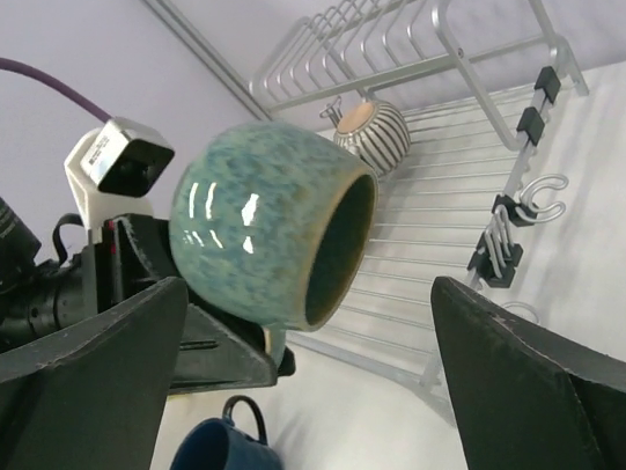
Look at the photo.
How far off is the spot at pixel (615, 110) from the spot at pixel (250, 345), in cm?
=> approx. 48.3 centimetres
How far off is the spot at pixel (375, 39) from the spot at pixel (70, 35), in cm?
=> approx. 52.5 centimetres
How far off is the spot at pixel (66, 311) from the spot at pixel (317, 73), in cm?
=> approx. 54.3 centimetres
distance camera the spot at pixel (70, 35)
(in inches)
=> approx. 30.2 inches
